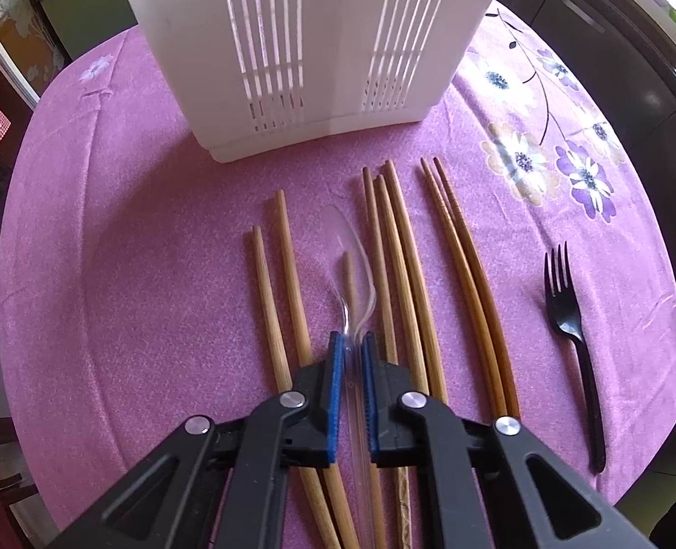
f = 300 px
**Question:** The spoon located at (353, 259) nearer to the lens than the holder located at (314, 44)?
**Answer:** No

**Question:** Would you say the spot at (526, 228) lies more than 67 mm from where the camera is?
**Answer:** Yes

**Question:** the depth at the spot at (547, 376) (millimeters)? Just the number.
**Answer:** 133

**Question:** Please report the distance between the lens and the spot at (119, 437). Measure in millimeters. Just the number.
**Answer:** 112

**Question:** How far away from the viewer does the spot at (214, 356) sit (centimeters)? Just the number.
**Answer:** 12.8

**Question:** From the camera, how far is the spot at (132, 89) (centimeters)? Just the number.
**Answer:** 16.3

